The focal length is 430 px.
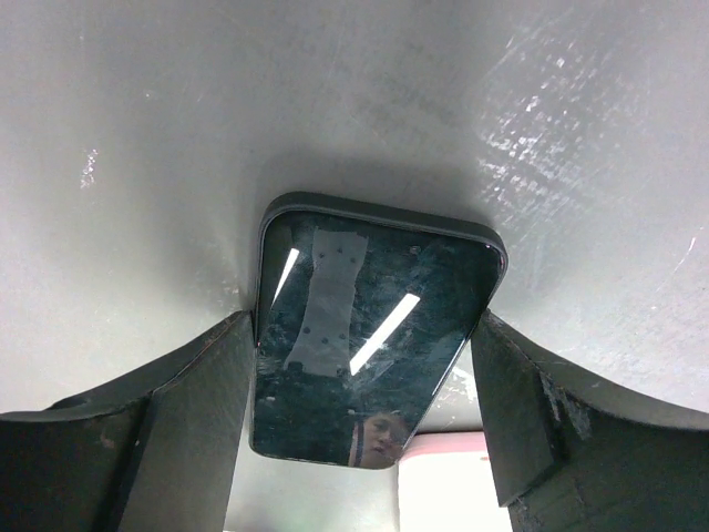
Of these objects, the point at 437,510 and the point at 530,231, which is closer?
the point at 530,231

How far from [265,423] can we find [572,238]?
0.14 metres

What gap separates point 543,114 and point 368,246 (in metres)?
0.06

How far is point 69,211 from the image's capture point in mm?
125

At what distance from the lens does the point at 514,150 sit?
112 mm

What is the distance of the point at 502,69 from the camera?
99 mm

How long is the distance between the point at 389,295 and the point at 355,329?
0.062 ft

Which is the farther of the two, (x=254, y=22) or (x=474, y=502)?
(x=474, y=502)

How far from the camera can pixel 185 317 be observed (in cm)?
15.4

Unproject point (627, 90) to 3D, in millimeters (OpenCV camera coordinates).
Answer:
(63, -42, 102)

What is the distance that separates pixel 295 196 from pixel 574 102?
74 millimetres

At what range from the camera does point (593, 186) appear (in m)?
0.12

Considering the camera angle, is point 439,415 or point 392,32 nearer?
point 392,32

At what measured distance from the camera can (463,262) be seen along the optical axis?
0.13 meters

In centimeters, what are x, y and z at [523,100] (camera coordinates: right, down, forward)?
(3.9, -4.0, 10.4)

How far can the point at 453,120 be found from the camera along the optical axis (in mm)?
107

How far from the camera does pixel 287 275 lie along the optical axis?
0.423ft

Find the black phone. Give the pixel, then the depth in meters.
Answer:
(382, 278), 0.129 meters
